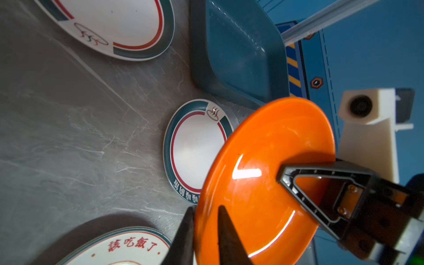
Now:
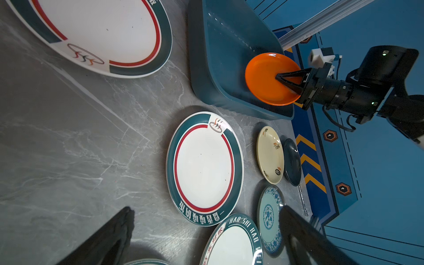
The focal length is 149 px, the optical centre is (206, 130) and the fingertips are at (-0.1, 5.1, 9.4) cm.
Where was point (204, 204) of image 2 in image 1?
[197, 185]
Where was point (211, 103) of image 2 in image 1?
[209, 92]
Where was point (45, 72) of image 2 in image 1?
[53, 48]
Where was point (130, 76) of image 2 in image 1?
[132, 59]
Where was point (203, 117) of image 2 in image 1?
[200, 104]
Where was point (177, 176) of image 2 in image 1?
[173, 157]
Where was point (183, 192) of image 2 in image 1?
[178, 172]
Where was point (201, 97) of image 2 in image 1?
[200, 85]
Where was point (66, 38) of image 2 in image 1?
[73, 17]
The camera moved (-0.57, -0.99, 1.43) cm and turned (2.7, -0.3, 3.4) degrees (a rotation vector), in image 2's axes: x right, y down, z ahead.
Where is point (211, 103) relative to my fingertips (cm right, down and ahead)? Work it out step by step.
Same point in image 1: (209, 92)
Lens distortion: small
Without the rotation = (209, 92) rotated by (-2.7, 0.3, -3.4) degrees = (208, 99)
Shift in y = 99 - 103 = -4 px, too small to triangulate
Depth by eye ≈ 29.2 cm
Right of the camera ≈ 0.9 cm
Down from the camera ≈ -4.8 cm
From the fingertips = (right, down, depth) - fingertips = (0.9, -4.8, 29.2) - (-0.1, 5.1, 9.4) = (1.0, -9.9, 19.8) cm
Is that point where the fingertips would close? no
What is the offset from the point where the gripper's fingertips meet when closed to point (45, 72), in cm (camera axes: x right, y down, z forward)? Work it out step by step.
Same point in image 1: (53, 48)
Lens distortion: small
Without the rotation = (53, 48) rotated by (-2.7, 0.3, -3.4) degrees = (54, 66)
Shift in x = 54 - 45 = 9 px, too small to triangulate
Depth by eye ≈ 15.6 cm
Right of the camera ≈ -17.0 cm
Down from the camera ≈ -5.7 cm
From the fingertips = (right, down, depth) - fingertips = (-17.0, -5.7, 15.6) - (-0.1, 5.1, 9.4) = (-16.9, -10.8, 6.2) cm
Is that point where the fingertips would close? no
